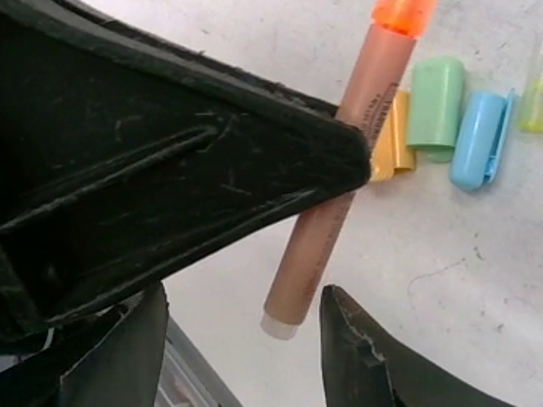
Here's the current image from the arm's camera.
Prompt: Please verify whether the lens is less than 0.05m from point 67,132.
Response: no

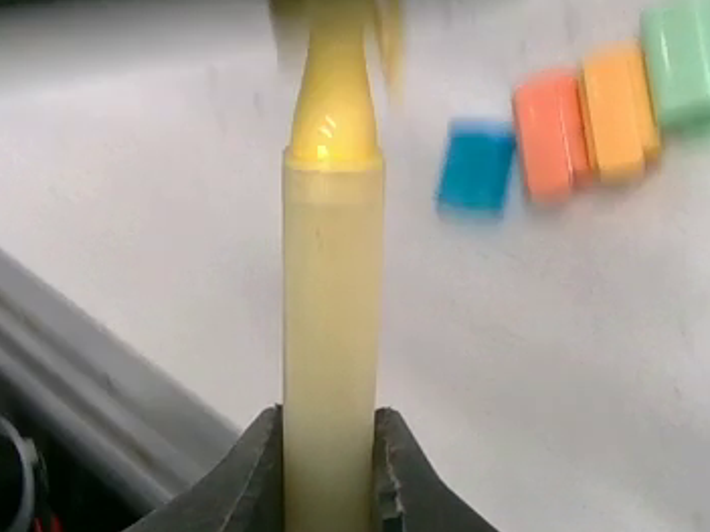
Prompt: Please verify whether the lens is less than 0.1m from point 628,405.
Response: no

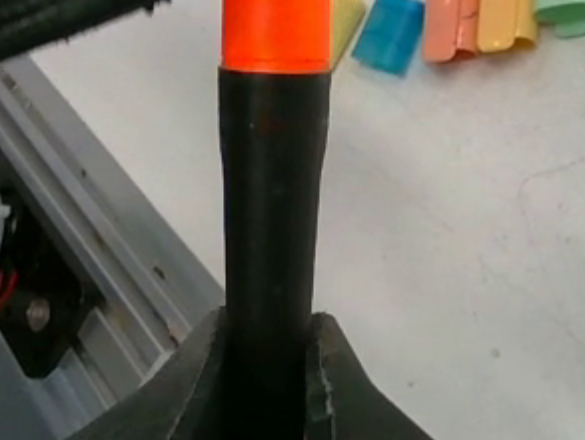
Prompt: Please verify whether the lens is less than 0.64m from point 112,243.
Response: yes

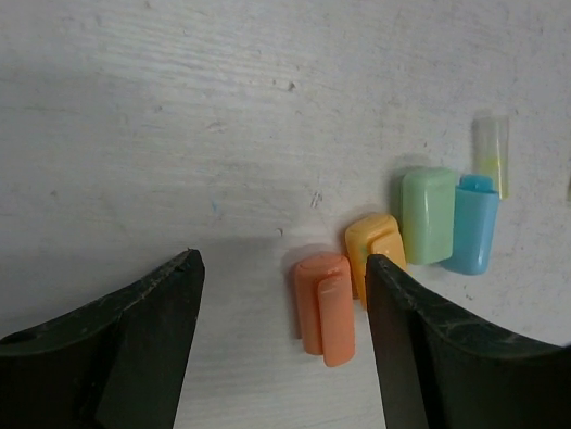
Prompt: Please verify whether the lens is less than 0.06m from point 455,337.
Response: no

